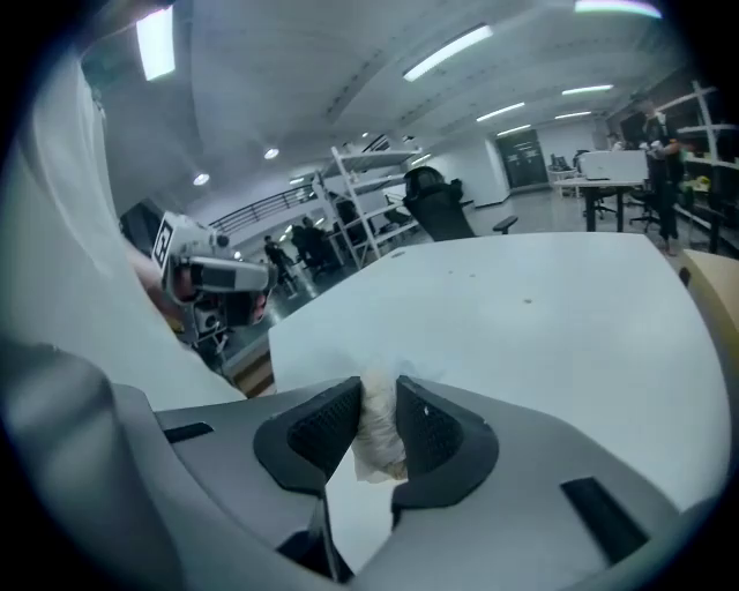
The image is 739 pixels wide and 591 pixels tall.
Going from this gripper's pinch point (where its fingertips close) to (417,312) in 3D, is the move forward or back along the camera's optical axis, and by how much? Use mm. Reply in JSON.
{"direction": "forward", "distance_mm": 172}

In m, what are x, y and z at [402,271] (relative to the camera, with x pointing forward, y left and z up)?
(0.475, -0.069, 0.061)

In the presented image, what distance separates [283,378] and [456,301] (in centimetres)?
31.0

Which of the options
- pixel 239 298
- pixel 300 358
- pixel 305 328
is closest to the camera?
pixel 239 298

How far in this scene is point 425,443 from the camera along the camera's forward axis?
67mm

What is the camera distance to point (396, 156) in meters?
2.551

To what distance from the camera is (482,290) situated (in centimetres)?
25.2

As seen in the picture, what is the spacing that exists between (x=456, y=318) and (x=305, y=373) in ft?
0.794

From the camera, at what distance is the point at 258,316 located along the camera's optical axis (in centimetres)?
20.5

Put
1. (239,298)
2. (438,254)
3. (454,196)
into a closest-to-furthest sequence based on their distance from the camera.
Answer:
(239,298) → (438,254) → (454,196)

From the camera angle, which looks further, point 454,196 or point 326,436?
point 454,196

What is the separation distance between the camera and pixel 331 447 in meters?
0.070

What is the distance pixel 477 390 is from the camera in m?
0.130

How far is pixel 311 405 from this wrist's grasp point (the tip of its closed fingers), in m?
0.046

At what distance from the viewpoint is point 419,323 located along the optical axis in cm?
25.0

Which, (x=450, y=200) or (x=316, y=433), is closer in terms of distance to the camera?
(x=316, y=433)

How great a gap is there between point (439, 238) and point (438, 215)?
0.651 ft

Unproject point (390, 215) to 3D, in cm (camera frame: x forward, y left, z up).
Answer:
(351.4, -28.8, 166.8)

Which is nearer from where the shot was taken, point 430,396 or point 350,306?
point 430,396

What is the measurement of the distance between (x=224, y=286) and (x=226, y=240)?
0.097 m

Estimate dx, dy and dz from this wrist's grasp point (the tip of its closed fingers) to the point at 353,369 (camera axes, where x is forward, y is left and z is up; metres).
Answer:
(0.113, 0.024, -0.048)

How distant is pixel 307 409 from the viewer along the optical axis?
6.3 centimetres

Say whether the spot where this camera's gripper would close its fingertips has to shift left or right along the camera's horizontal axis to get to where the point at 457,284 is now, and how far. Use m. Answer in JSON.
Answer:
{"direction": "right", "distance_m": 0.152}

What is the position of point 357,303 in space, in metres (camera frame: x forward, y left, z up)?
(0.413, 0.047, -0.022)

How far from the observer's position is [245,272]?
5.85 inches

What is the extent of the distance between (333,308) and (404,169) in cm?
390.6

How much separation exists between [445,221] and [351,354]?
989 millimetres
